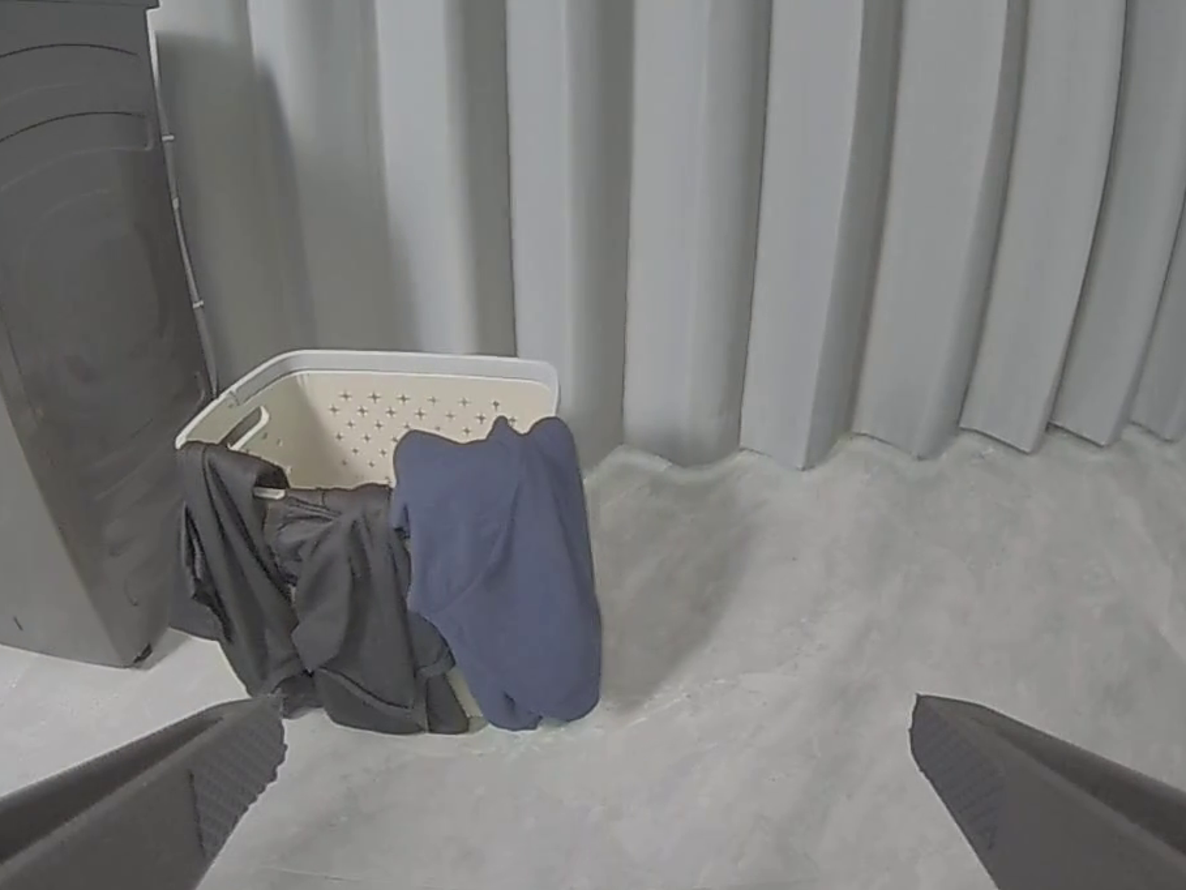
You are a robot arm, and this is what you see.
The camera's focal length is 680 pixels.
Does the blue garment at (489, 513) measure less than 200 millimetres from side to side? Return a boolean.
true
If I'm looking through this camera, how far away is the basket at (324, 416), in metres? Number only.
0.861
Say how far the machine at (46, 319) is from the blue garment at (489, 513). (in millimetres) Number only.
549
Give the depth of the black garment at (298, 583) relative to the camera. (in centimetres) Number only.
60.0
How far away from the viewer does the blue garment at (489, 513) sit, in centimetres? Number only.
56.0
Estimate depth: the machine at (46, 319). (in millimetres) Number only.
631
